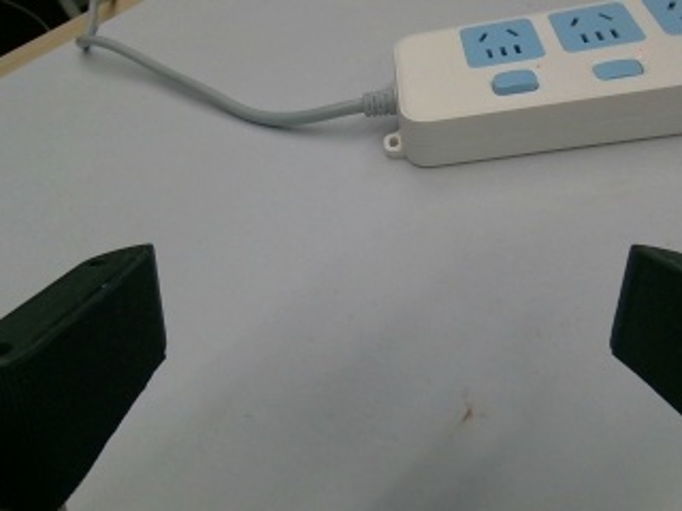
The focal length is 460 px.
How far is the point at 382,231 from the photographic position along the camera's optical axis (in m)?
0.20

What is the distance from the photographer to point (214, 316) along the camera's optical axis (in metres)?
0.20

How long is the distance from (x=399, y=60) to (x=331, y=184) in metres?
0.07

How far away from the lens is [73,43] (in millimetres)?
374

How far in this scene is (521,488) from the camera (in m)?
0.14

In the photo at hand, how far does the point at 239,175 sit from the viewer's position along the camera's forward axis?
0.24 m

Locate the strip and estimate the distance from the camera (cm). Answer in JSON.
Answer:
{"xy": [593, 81], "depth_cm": 18.9}

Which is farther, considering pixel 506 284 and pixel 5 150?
pixel 5 150

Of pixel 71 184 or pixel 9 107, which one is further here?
pixel 9 107

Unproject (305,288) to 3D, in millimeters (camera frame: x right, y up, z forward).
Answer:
(-15, -14, 195)

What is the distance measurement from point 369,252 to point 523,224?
0.213 ft

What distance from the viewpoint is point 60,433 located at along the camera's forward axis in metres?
0.07

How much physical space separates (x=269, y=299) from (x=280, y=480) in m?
0.07

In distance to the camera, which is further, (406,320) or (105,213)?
(105,213)

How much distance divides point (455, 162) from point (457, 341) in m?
0.09

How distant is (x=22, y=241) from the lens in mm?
249

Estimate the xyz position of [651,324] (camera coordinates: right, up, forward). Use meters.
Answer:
(0.057, -0.013, 0.084)

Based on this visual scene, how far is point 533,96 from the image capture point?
19.1 centimetres
